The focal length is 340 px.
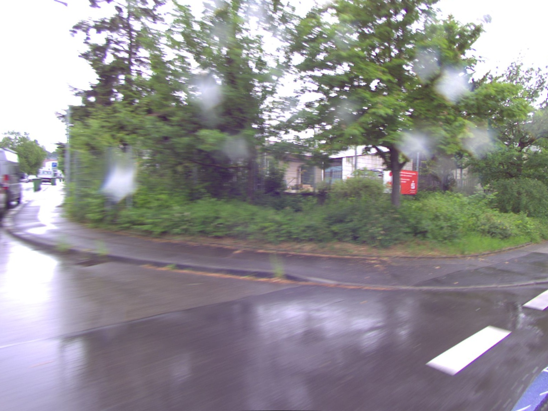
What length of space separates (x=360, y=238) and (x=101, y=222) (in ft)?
23.3

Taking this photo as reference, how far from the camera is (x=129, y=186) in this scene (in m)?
9.57

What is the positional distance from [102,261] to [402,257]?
6.38 m

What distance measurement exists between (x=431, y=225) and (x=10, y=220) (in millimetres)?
12480

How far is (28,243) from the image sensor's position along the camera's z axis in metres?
7.96

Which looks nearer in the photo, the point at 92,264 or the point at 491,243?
the point at 92,264

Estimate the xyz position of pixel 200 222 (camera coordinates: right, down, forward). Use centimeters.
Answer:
(-184, 41, 853)

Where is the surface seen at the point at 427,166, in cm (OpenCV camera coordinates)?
(892, -215, 1958)

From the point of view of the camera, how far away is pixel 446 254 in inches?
322

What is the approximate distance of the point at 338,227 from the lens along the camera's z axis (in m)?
8.61

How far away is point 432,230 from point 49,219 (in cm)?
1200

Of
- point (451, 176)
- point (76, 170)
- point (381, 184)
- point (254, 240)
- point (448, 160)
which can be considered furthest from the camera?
point (451, 176)

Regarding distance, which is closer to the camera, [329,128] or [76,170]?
[329,128]

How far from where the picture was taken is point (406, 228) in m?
9.12

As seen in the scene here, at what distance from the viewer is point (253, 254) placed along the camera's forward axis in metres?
7.50

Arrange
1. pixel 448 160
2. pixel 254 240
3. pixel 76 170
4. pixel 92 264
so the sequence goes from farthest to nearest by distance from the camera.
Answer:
1. pixel 448 160
2. pixel 76 170
3. pixel 254 240
4. pixel 92 264

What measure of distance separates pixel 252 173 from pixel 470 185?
1638 centimetres

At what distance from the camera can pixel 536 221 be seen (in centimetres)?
1335

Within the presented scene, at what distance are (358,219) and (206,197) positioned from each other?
4.07m

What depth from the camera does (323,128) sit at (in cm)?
866

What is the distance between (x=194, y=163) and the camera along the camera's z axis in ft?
34.5

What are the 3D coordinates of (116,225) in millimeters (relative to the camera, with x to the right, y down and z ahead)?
(-4338, 522, 9464)

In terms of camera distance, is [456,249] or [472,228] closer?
[456,249]
